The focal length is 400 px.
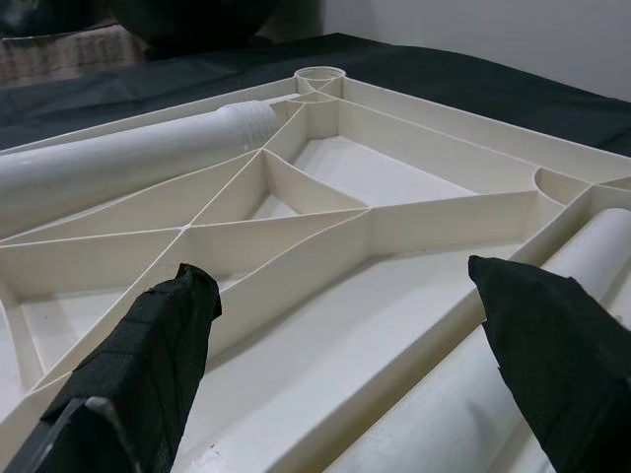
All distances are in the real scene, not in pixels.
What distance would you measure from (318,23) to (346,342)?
0.808 metres

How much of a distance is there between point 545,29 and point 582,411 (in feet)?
1.869

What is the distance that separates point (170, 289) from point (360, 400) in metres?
0.080

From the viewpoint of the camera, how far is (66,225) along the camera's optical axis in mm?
217

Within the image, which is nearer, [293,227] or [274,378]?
[274,378]

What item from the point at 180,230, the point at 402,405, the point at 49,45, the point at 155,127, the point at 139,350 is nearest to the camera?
the point at 139,350

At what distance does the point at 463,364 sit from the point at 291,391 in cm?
6.5

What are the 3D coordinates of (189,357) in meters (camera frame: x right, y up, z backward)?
(-0.028, -0.026, -0.084)

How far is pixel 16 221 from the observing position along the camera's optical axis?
0.224m

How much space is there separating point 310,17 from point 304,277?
79.7cm

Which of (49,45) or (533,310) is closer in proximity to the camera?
(533,310)

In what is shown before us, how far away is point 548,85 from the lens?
1.524ft

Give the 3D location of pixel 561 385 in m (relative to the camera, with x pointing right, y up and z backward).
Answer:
(0.042, -0.027, -0.070)

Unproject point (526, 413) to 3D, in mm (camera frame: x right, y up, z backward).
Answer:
(42, -37, -80)

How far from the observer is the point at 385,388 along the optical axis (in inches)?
5.46

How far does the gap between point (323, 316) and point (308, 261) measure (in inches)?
1.13

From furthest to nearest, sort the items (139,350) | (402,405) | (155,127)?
(155,127), (402,405), (139,350)

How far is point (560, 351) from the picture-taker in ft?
0.229

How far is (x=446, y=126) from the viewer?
337 millimetres

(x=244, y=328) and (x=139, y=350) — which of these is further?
(x=244, y=328)

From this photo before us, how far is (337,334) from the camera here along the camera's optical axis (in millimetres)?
179

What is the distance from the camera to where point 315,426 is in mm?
121

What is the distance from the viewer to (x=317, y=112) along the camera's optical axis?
0.366m
